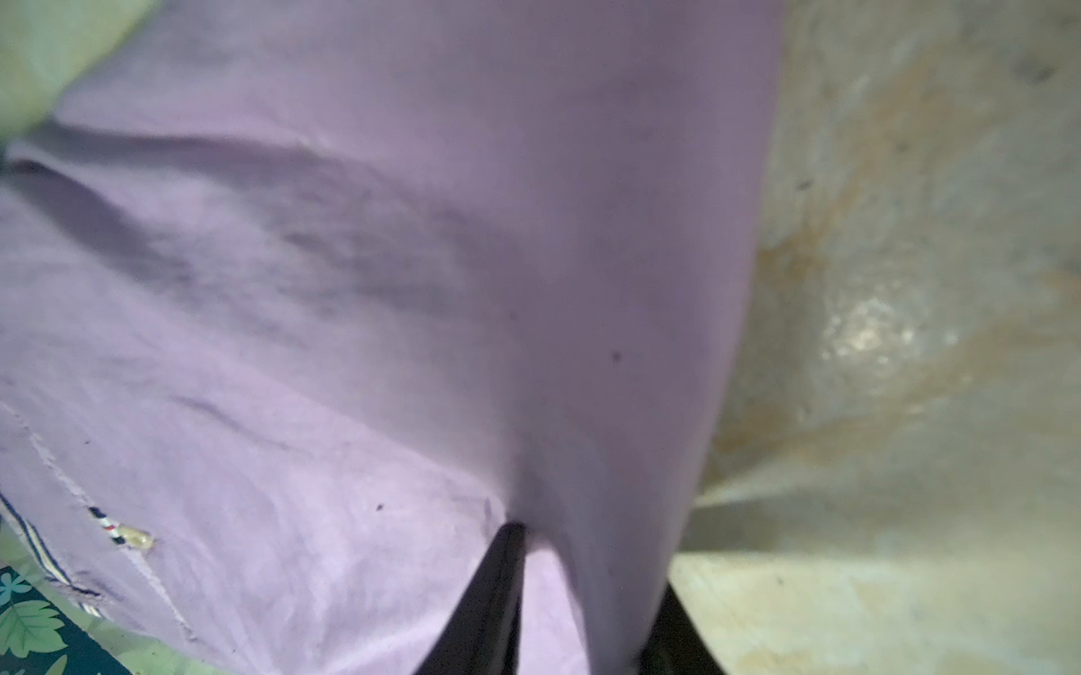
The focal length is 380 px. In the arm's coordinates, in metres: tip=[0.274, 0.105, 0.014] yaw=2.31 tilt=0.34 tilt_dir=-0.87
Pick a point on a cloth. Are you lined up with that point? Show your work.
Cloth: at (377, 235)
Going straight down, the gripper lands at: (549, 547)
Gap right in the picture ≈ -0.034 m
Gap up in the picture ≈ 0.071 m
Picture right, in the arm's axes = (cos(yaw), sin(yaw)) = (cos(2.31), sin(2.31)) = (-0.674, 0.739)
Picture up, in the arm's axes = (-sin(yaw), cos(yaw)) = (-0.739, -0.674)
Move = gap right · picture right + gap up · picture up = -0.034 · (-0.674, 0.739) + 0.071 · (-0.739, -0.674) = (-0.030, -0.073) m
Target = tip + move = (0.274, 0.105) + (-0.030, -0.073) = (0.244, 0.032) m
Length of the move = √((-0.030)² + (-0.073)²) = 0.079 m
Lined up (within 0.02 m)? 0.079 ≥ 0.02, so no
